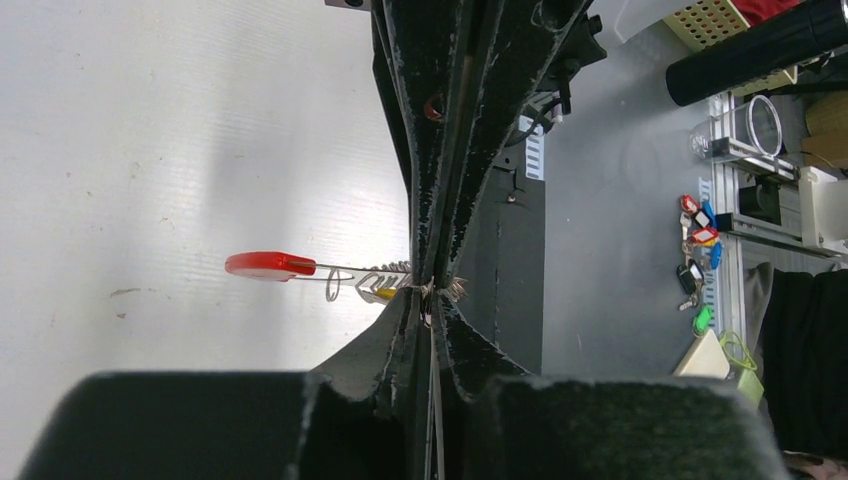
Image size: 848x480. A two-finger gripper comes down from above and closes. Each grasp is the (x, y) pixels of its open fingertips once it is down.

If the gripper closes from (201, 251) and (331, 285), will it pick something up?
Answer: Yes

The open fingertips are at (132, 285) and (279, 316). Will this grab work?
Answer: No

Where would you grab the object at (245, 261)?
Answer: [[259, 301], [274, 232]]

